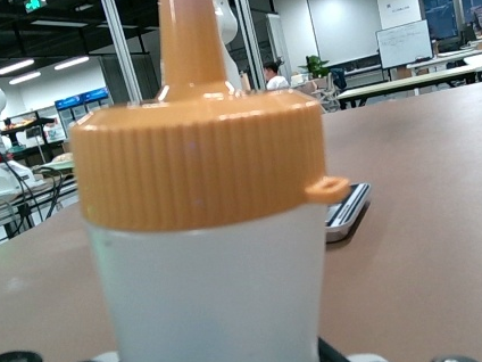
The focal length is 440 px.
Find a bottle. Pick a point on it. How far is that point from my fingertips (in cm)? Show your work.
Where the fingertips would meet: pixel (252, 329), depth ≈ 16.4 cm
Bottle: pixel (206, 189), depth ≈ 8.6 cm
Ahead = object depth − fingertip depth = 8.6 − 16.4 = -7.8 cm
Right of the fingertips ≈ -0.4 cm
Down from the fingertips ≈ -5.6 cm
Straight-line distance = √(ahead² + right² + down²) = √((-7.8)² + (-0.4)² + (-5.6)²) = 9.6 cm
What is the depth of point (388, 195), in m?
0.539
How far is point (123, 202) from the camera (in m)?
0.087
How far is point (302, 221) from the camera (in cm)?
9.6
